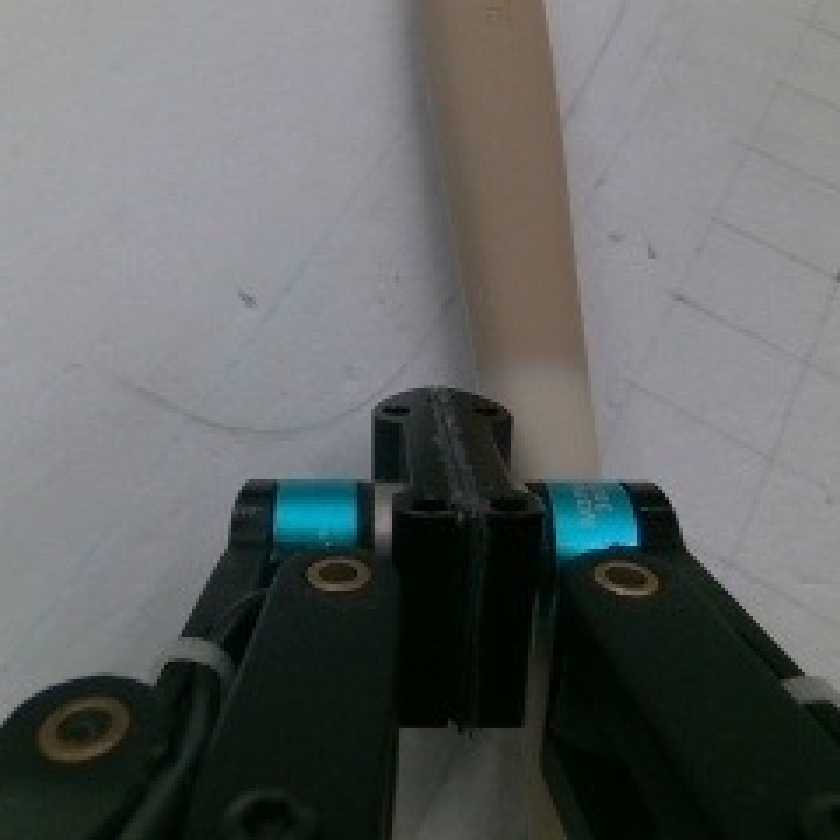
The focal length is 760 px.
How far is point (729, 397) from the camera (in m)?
0.12
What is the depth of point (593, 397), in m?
0.12
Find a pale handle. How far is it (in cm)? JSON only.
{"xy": [491, 78], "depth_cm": 14.1}
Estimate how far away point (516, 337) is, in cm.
11.0
